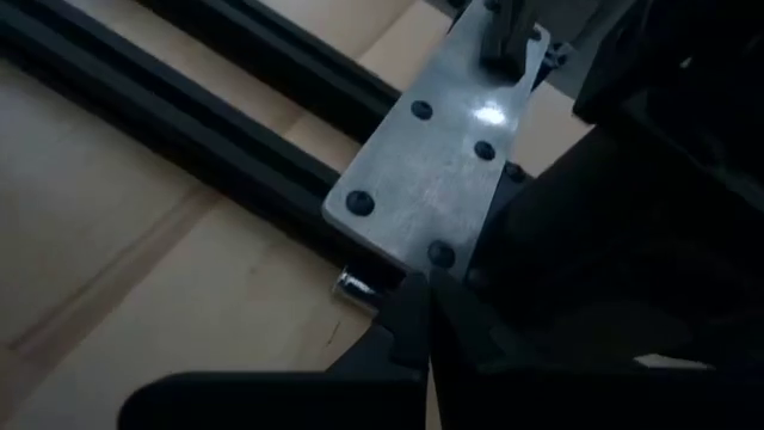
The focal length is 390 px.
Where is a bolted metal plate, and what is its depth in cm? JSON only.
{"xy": [418, 167], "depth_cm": 13.8}
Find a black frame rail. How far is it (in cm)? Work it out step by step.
Location: (56, 42)
Endpoints: (182, 168), (223, 102)
Span in the image = sqrt((223 - 182)^2 + (168 - 102)^2) = 78 px
Physical span ≈ 2.6 cm
Distance = focal length * physical span / span in the image = 390 * 2.6 / 78 = 13.0 cm
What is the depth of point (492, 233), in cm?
12.9
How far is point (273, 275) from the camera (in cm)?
12.4
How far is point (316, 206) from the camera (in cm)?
12.2
